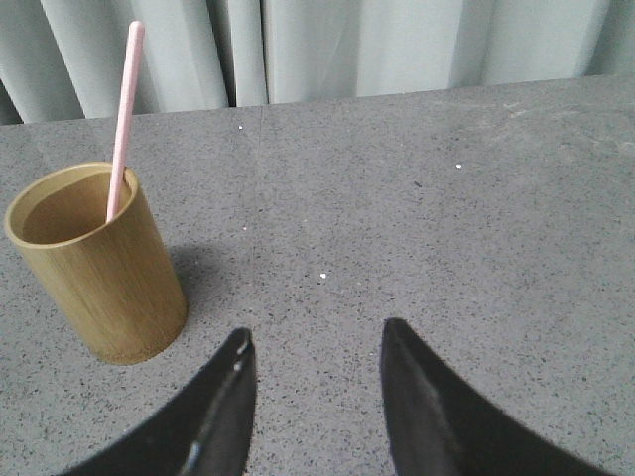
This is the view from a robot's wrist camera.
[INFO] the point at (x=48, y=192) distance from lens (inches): 12.8
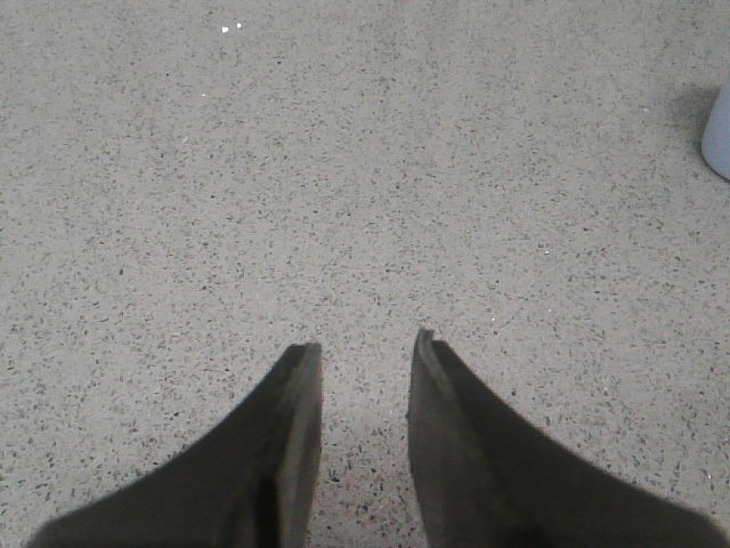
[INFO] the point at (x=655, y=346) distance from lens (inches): 11.7
